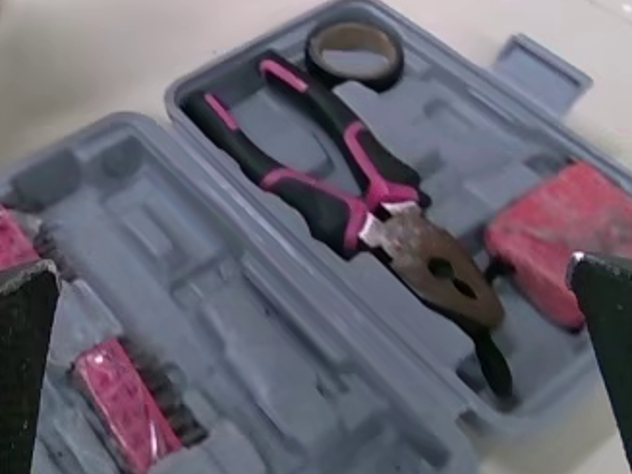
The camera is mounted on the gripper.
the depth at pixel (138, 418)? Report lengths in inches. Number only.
9.3
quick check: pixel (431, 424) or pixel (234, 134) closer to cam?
pixel (431, 424)
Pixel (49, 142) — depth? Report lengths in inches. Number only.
12.9
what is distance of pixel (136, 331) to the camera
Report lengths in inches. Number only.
10.3
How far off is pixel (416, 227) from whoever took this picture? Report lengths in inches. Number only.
11.3
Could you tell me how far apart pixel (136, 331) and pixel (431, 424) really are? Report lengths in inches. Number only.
4.1
